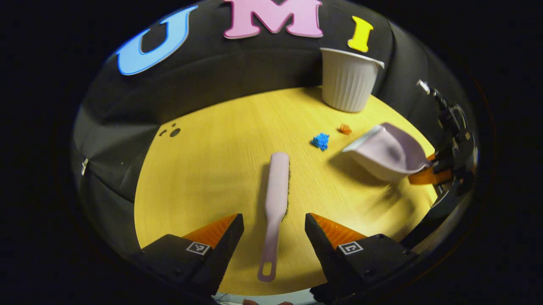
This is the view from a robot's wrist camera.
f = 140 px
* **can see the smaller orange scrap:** True.
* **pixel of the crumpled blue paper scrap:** (321, 141)
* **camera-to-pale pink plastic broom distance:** 19.0 centimetres.
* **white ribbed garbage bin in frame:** True.
